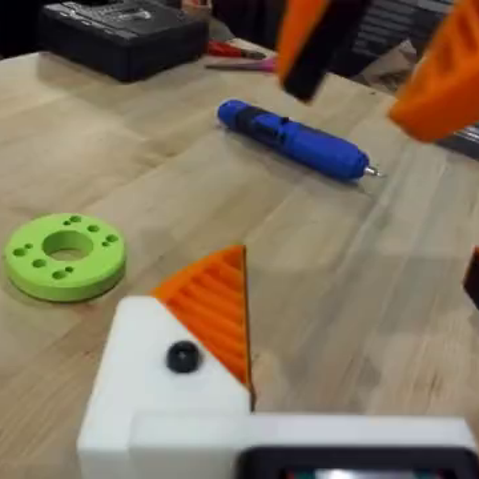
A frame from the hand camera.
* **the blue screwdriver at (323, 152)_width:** 4cm
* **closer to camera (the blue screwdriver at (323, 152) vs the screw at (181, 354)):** The screw
